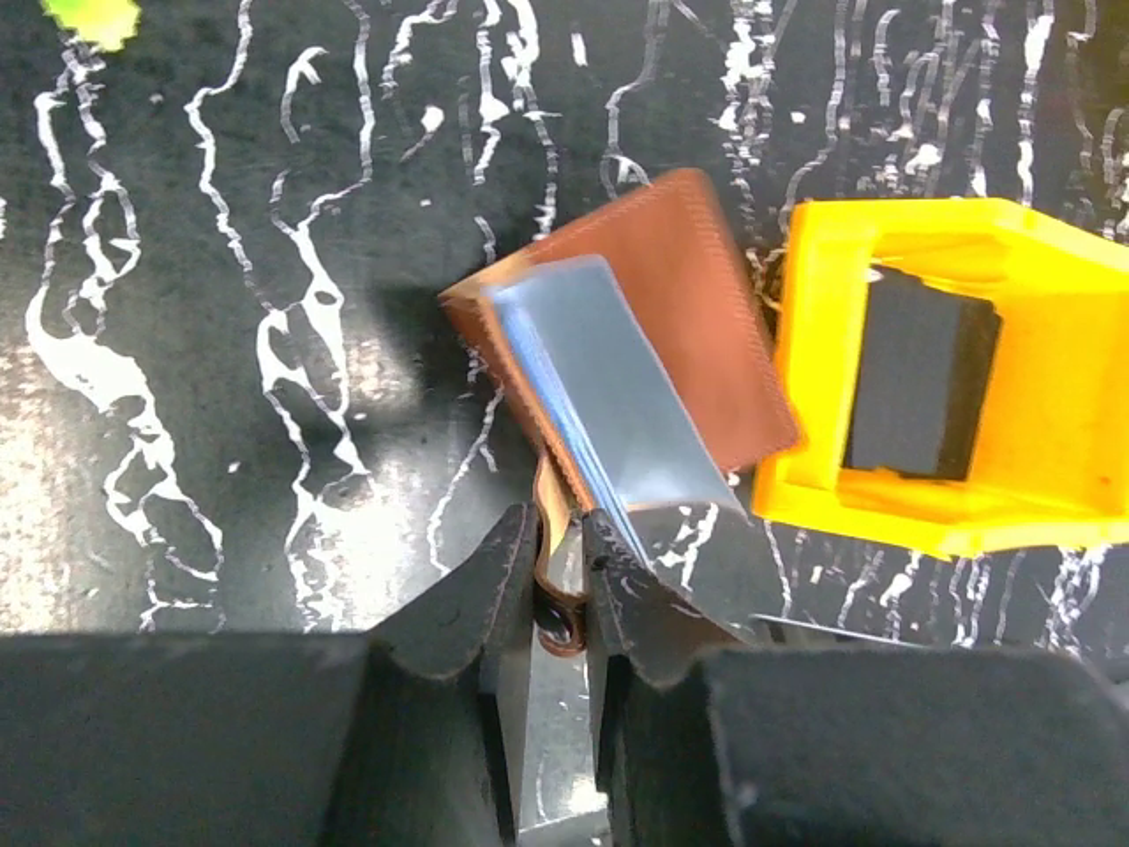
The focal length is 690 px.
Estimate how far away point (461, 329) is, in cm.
22.3
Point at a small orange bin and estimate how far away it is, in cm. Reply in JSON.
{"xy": [1048, 472], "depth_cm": 32.7}
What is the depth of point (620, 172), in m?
0.247
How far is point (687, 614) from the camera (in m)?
0.086
